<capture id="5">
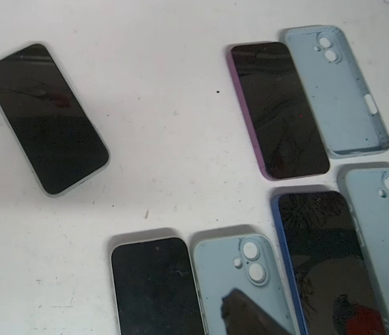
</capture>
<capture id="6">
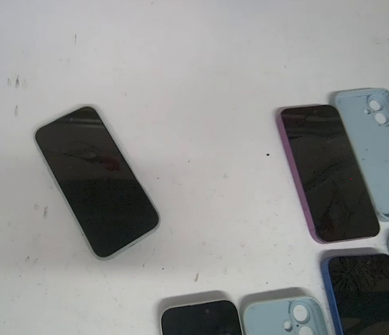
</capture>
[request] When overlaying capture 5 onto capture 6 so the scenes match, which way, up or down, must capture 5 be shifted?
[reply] down
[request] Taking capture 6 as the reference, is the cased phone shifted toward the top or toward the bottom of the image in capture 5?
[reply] toward the top
